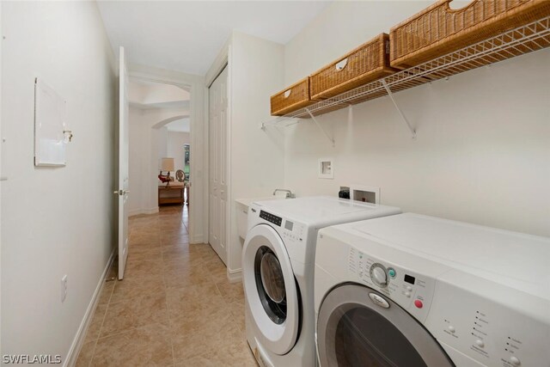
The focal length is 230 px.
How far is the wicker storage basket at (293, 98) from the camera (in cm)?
173.5
